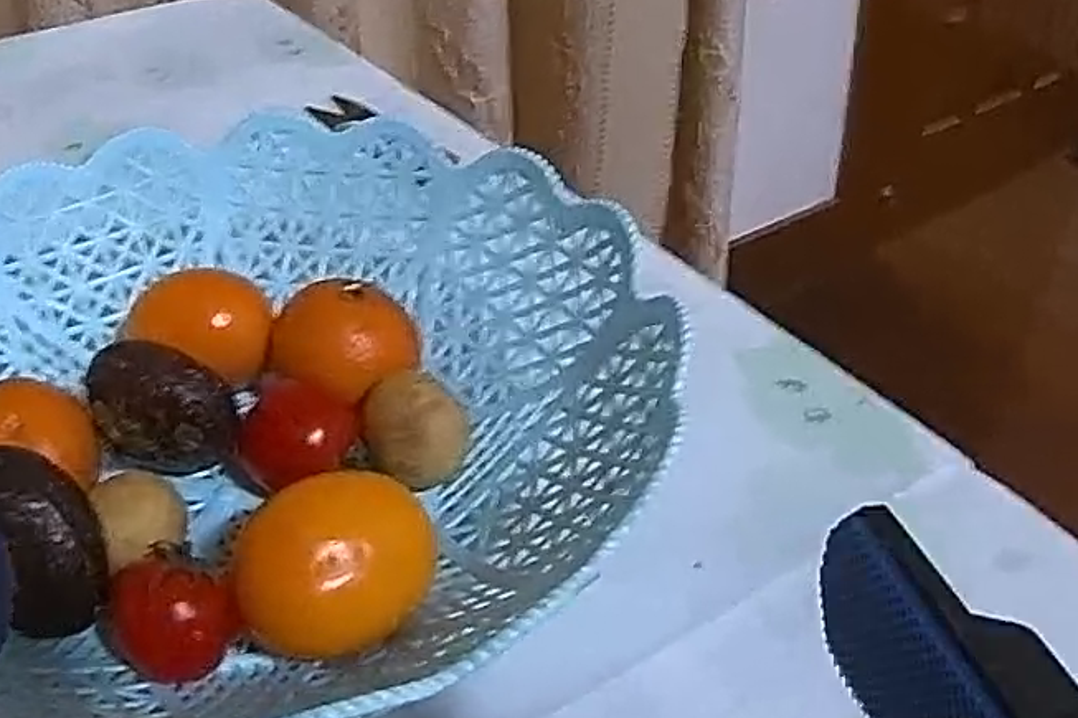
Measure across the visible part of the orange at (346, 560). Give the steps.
Actual size: about 4.0 cm
Edge pixels: (238, 597), (433, 531)
Size in pixels = sqrt((433 - 238)^2 + (597 - 531)^2) = 206 px
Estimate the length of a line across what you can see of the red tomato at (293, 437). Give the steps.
Actual size: about 2.7 cm
Edge pixels: (262, 486), (325, 391)
Size in pixels = sqrt((325 - 262)^2 + (486 - 391)^2) = 114 px
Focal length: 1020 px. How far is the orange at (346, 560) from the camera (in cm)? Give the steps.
Distance = focal length * actual size / size in pixels = 1020 * 4.0 / 206 = 19.8 cm
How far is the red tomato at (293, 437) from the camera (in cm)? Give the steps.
Distance = focal length * actual size / size in pixels = 1020 * 2.7 / 114 = 24.2 cm
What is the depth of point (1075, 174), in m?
1.876
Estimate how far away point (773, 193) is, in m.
1.406
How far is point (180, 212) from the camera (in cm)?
30.2
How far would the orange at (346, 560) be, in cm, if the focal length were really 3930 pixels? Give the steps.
Distance = focal length * actual size / size in pixels = 3930 * 4.0 / 206 = 76.3 cm
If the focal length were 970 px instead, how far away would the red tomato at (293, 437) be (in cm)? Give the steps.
Distance = focal length * actual size / size in pixels = 970 * 2.7 / 114 = 23.0 cm
